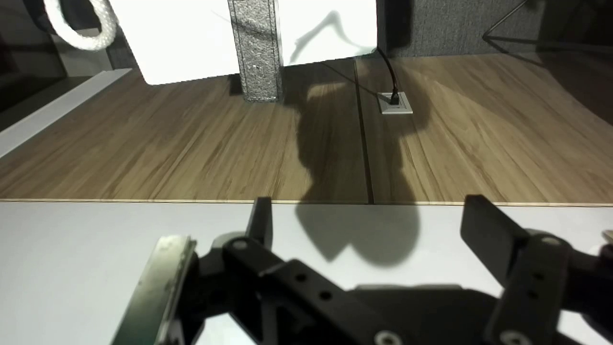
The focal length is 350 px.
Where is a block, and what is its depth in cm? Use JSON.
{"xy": [258, 53], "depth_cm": 39.5}
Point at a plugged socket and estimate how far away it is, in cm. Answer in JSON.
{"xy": [396, 107], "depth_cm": 98.7}
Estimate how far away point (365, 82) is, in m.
1.16
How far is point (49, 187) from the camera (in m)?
0.77
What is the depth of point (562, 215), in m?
0.60
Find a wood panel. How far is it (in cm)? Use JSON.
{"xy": [191, 143], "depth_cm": 89.0}
